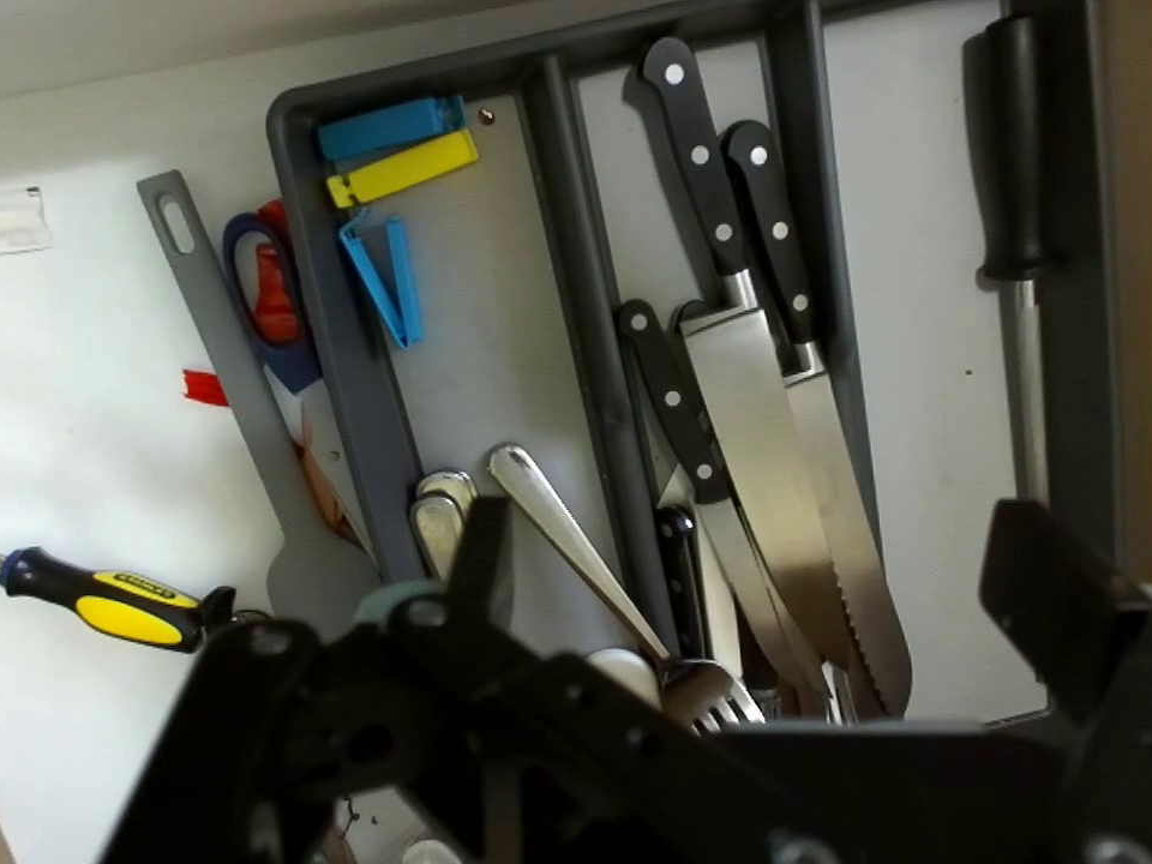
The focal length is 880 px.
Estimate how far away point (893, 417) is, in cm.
43.6
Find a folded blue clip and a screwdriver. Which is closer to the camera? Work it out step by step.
Folded blue clip: at (382, 131), depth ~ 35.6 cm
Screwdriver: at (121, 599), depth ~ 41.3 cm
Compare the depths: 35.6 < 41.3
Answer: folded blue clip
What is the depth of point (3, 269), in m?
0.39
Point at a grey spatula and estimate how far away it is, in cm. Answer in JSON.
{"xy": [223, 323], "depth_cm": 39.0}
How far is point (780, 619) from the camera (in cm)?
44.4
